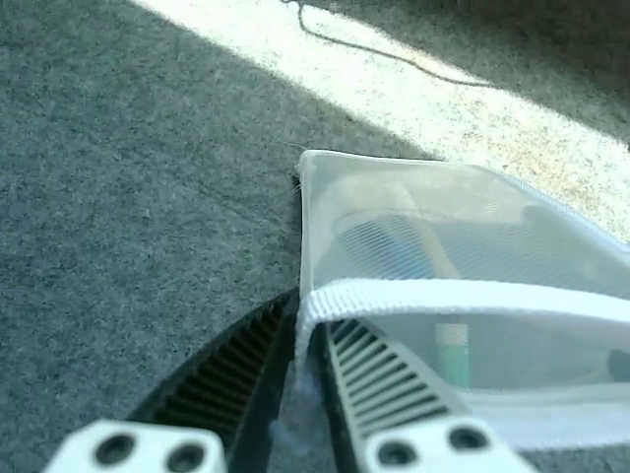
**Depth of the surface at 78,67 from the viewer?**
That's 31.4cm.

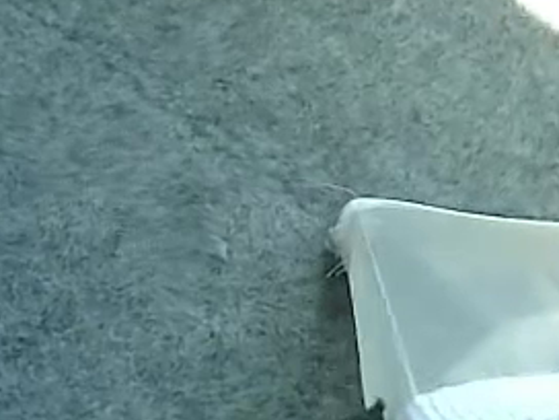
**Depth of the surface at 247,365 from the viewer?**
That's 29.9cm.

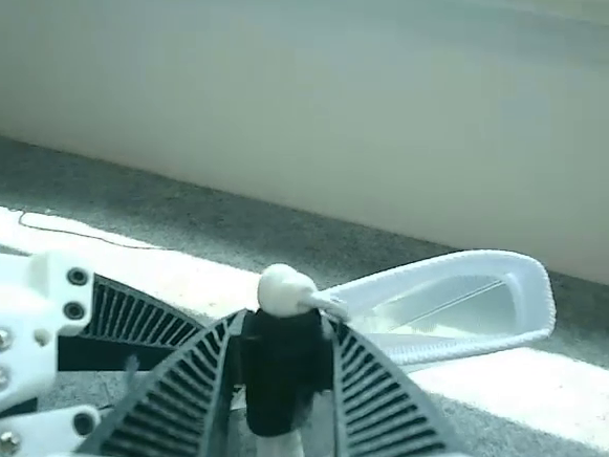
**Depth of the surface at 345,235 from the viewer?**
That's 51.8cm.

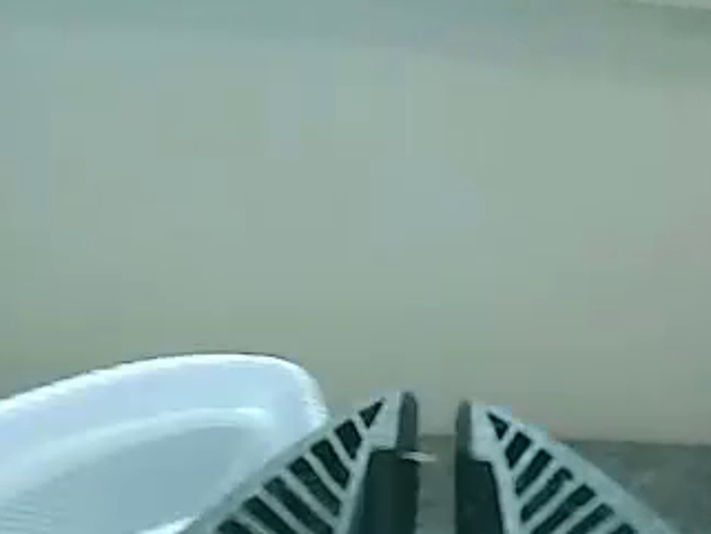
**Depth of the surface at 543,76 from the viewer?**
That's 46.8cm.

